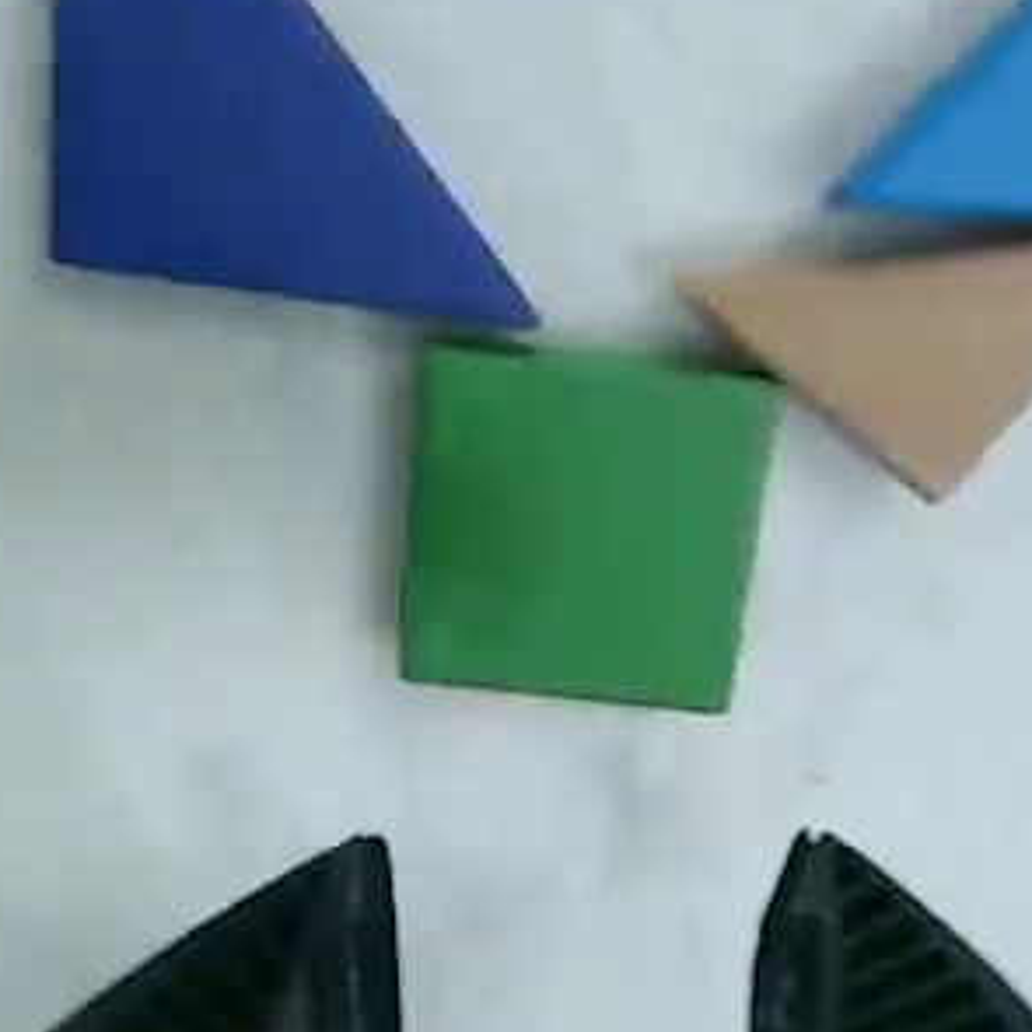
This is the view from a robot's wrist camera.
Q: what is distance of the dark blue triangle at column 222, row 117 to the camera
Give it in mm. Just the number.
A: 145
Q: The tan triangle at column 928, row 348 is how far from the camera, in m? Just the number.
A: 0.150
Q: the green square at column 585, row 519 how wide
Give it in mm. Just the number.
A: 35
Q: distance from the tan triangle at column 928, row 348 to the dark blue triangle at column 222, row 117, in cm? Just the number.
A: 6.9
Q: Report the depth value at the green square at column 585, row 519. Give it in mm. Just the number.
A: 158
